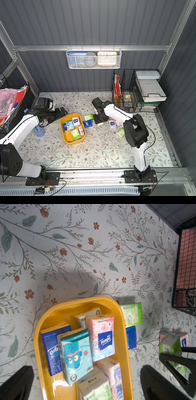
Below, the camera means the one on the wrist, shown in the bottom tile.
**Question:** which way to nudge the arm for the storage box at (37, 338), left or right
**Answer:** left

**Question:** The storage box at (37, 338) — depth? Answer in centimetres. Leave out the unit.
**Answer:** 15.1

